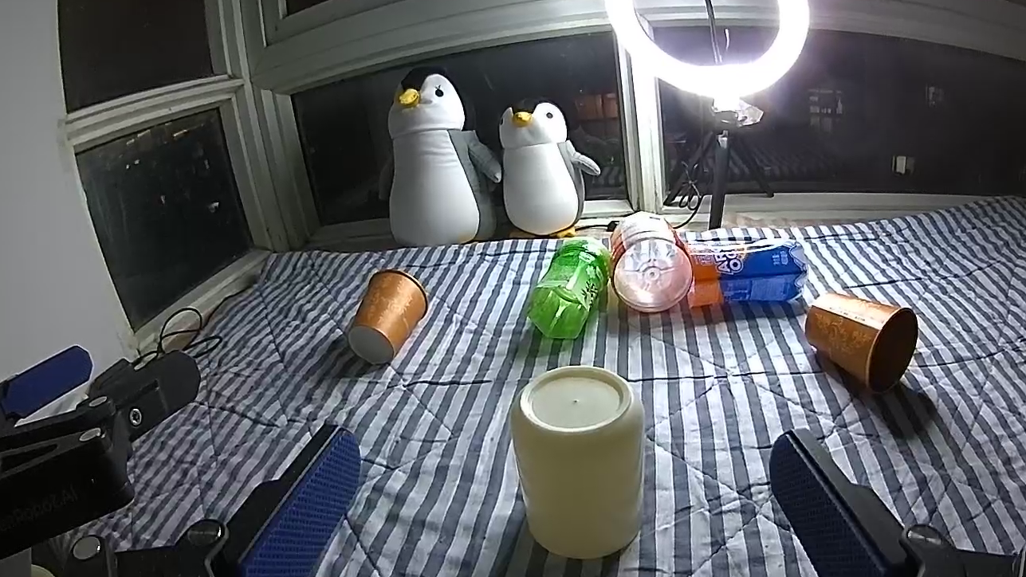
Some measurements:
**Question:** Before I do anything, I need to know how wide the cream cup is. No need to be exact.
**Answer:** 7 cm

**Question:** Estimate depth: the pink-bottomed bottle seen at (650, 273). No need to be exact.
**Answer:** 51 cm

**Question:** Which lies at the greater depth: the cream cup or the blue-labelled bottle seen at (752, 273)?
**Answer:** the blue-labelled bottle

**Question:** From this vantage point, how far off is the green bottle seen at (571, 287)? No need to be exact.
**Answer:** 47 cm

